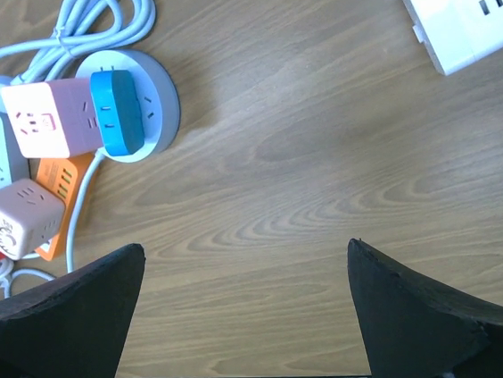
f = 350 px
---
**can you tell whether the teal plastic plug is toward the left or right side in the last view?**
left

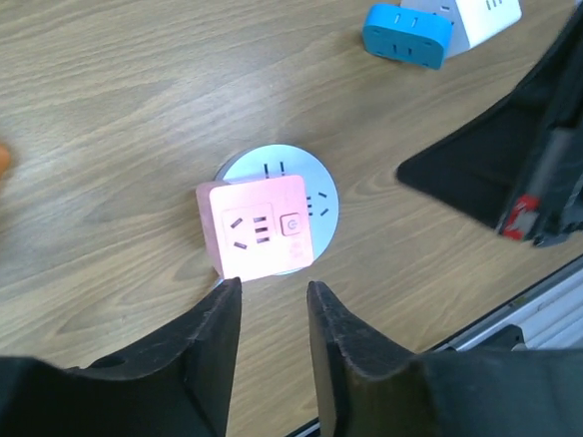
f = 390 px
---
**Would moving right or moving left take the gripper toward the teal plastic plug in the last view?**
right

